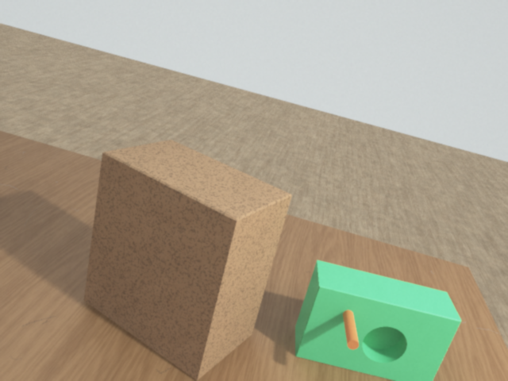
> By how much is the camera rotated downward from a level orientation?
Around 22 degrees
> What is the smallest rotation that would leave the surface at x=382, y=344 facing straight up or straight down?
Around 90 degrees
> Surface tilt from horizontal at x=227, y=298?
Around 90 degrees
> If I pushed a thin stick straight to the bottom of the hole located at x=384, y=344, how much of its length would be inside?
Around 1 cm
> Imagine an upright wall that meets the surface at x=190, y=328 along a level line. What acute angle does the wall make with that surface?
Around 0 degrees
